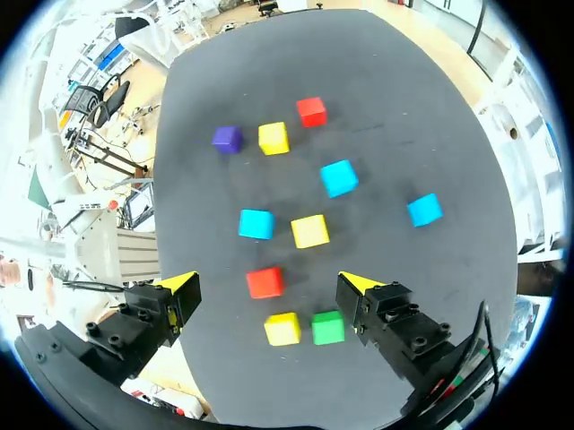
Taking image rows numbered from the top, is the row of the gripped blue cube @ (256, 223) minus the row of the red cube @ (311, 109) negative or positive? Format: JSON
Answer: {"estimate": "positive"}
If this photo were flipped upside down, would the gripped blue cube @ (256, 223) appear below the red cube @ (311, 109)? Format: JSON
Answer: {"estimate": "no"}
